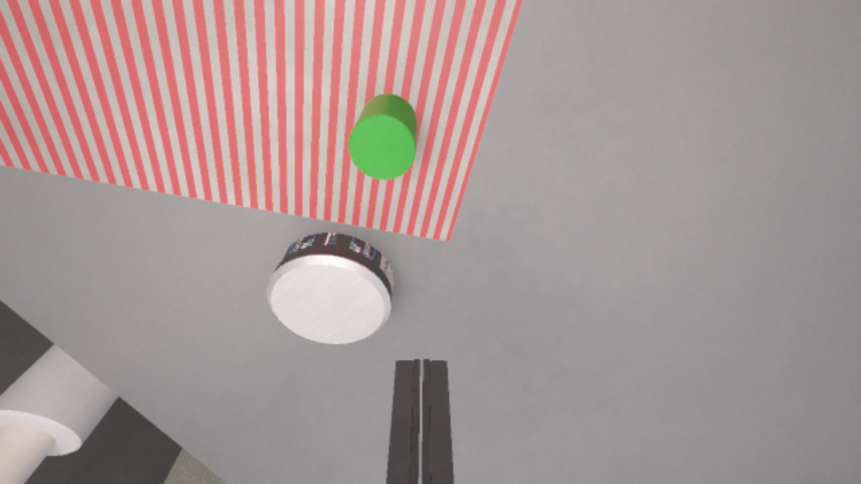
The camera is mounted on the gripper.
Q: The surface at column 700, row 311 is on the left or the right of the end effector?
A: right
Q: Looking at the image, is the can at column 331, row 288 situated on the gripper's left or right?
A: left
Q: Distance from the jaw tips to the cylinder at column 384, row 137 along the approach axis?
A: 0.101 metres
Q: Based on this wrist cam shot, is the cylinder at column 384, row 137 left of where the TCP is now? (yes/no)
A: yes
